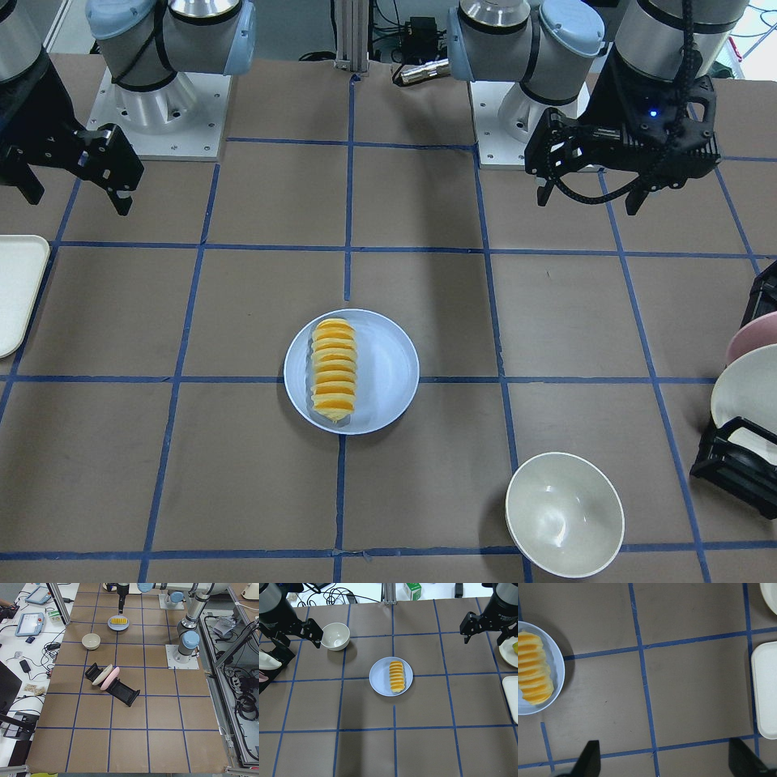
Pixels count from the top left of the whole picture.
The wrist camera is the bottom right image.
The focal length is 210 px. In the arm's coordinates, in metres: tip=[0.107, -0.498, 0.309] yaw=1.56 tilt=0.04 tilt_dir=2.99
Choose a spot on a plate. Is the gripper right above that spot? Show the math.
Plate: pixel (556, 661)
Where the gripper would land: (652, 683)
Offset right in the image ≈ -0.209 m
Offset up in the image ≈ 0.054 m
Image right, in the arm's axes = (cos(yaw), sin(yaw)) = (cos(1.56), sin(1.56)) = (0.011, 1.000)
Image up, in the arm's axes = (-sin(yaw), cos(yaw)) = (-1.000, 0.011)
Move = offset right · image right + offset up · image up = -0.209 · (0.011, 1.000) + 0.054 · (-1.000, 0.011) = (-0.056, -0.208) m
Goal = tip + move = (0.107, -0.498) + (-0.056, -0.208) = (0.051, -0.706) m
Length of the move = √((-0.056)² + (-0.208)²) = 0.215 m
Lined up (within 0.02 m)? 0.215 ≥ 0.02, so no
